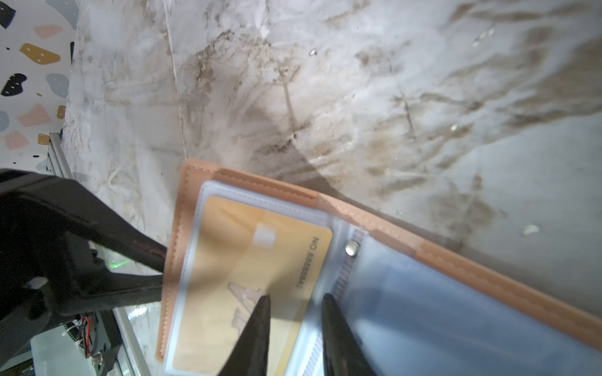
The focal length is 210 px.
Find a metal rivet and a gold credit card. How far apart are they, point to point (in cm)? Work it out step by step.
Metal rivet: pixel (352, 247), depth ~ 8.8 cm
Gold credit card: pixel (260, 253), depth ~ 8.8 cm
Gap in the image plane ~ 3.8 cm
Depth gap = 8.8 - 8.8 = 0.0 cm
Straight-line distance = sqrt(gap in the image plane**2 + depth gap**2) = sqrt(3.8**2 + 0.0**2) = 3.8 cm
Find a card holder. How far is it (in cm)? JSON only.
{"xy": [427, 326], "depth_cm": 7.4}
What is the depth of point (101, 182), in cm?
26.2
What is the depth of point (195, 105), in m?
0.154
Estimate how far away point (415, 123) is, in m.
0.079
